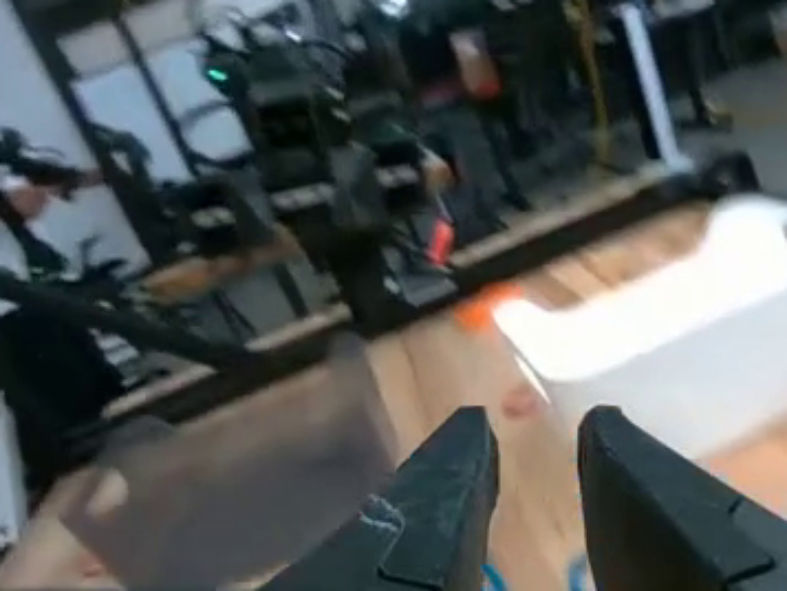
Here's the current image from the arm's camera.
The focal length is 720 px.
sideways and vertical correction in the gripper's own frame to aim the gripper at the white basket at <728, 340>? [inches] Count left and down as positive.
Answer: [-4.4, 3.1]
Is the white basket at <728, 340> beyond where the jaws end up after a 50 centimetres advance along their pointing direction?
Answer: Nope
